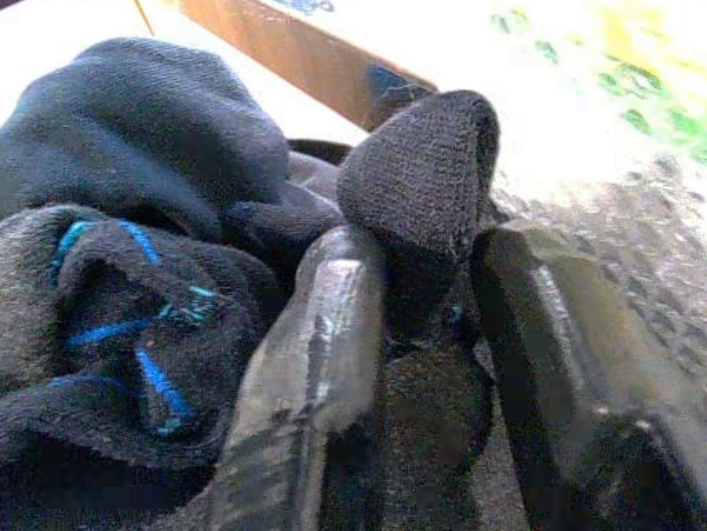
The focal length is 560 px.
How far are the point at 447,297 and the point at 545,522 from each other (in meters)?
0.043

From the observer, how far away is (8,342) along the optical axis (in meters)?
0.099

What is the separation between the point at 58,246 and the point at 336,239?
0.183ft

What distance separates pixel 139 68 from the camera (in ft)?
0.425

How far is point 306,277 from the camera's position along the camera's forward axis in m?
0.077

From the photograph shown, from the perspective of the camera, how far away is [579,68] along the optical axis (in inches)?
3.79

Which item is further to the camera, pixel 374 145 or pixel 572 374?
pixel 374 145

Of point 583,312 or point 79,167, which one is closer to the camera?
point 583,312

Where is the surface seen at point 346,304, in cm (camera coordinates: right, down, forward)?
(-0.1, 0.5, 7.1)

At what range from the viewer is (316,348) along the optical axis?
63 millimetres

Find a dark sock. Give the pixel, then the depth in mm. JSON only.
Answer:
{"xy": [425, 163], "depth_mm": 90}

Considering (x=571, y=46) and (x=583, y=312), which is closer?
(x=583, y=312)

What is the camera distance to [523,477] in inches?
2.77

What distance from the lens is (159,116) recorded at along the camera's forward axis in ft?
0.421

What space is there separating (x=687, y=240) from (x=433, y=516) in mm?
64

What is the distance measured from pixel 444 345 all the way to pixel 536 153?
4.7 cm

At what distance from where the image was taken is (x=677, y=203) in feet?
0.311

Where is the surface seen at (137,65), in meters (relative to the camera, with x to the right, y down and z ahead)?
(-0.051, -0.047, 0.130)
